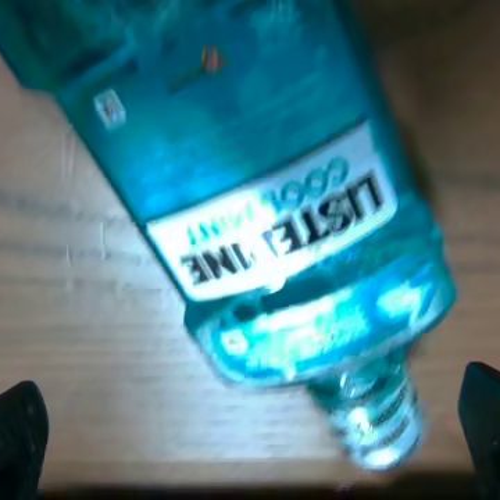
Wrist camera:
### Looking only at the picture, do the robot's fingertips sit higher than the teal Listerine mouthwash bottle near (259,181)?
no

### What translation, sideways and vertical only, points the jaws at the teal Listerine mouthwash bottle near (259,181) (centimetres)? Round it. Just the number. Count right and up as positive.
(+0, +4)

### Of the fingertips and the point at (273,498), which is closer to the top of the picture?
the fingertips

